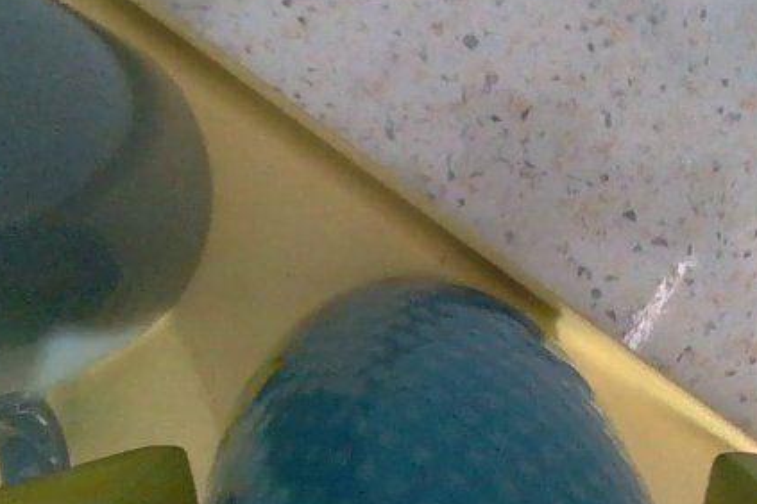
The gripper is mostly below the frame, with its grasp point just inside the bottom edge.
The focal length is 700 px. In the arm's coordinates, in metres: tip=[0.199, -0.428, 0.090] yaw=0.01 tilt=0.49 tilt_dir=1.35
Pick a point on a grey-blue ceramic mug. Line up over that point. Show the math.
Grey-blue ceramic mug: pixel (428, 497)
Where the gripper would land: (447, 488)
Error right in the picture ≈ -0.005 m
Error up in the picture ≈ 0.008 m
Picture right, in the arm's axes = (cos(yaw), sin(yaw)) = (cos(0.01), sin(0.01)) = (1.000, 0.010)
Picture up, in the arm's axes = (-sin(yaw), cos(yaw)) = (-0.010, 1.000)
Move = error right × picture right + error up × picture up = -0.005 × (1.000, 0.010) + 0.008 × (-0.010, 1.000) = (-0.005, 0.008) m
Target = tip + move = (0.199, -0.428) + (-0.005, 0.008) = (0.194, -0.420) m
Length of the move = √((-0.005)² + 0.008²) = 0.009 m
Lined up before the move (within 0.02 m)? 0.009 < 0.02, so yes
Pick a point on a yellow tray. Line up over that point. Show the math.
Yellow tray: pixel (314, 224)
Where the gripper would land: (447, 488)
Error right in the picture ≈ -0.023 m
Error up in the picture ≈ 0.037 m
Picture right, in the arm's axes = (cos(yaw), sin(yaw)) = (cos(0.01), sin(0.01)) = (1.000, 0.010)
Picture up, in the arm's axes = (-sin(yaw), cos(yaw)) = (-0.010, 1.000)
Move = error right × picture right + error up × picture up = -0.023 × (1.000, 0.010) + 0.037 × (-0.010, 1.000) = (-0.023, 0.037) m
Target = tip + move = (0.199, -0.428) + (-0.023, 0.037) = (0.176, -0.391) m
Length of the move = √((-0.023)² + 0.037²) = 0.044 m
Lined up before the move (within 0.02 m)? 0.044 ≥ 0.02, so no
